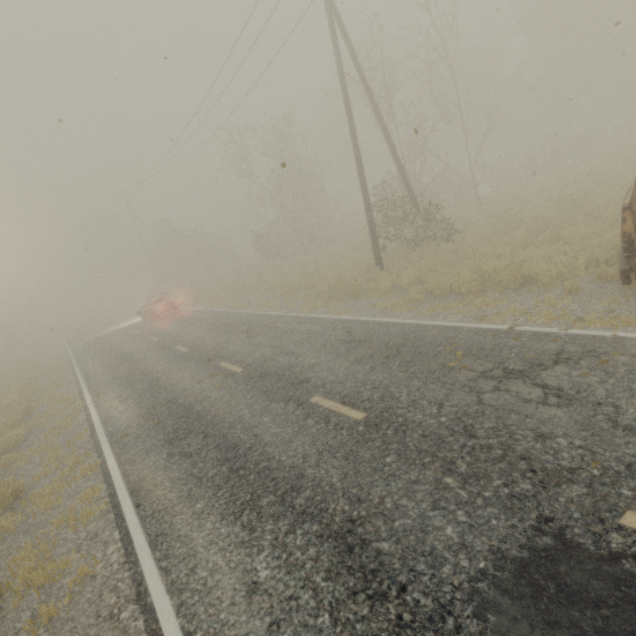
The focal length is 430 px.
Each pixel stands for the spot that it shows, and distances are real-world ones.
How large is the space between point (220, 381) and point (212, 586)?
6.43 meters

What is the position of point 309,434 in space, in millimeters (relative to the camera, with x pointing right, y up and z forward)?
(-160, -1862, 6969)

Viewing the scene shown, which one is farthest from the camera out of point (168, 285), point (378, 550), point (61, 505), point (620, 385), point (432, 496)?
point (168, 285)

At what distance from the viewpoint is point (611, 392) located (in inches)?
224

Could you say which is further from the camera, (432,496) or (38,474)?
(38,474)

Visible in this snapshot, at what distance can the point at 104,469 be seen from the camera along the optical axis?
8.64 m

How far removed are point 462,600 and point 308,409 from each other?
4.34m

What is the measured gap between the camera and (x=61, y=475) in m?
9.11

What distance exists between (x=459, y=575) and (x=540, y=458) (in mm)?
1709

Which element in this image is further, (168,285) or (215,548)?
(168,285)

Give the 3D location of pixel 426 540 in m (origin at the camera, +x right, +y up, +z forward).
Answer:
(1.03, -2.17, 4.36)

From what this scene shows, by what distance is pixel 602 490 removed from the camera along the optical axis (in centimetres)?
431

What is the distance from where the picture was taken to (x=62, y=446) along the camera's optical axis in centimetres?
1106

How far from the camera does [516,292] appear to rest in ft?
35.1

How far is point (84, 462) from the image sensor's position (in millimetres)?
9500

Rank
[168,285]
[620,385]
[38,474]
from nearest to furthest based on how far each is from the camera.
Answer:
[620,385] → [38,474] → [168,285]

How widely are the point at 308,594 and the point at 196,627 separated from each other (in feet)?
4.02

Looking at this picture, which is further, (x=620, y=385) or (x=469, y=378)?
(x=469, y=378)

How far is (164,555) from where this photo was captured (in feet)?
17.9

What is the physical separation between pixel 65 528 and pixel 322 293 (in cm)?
1186
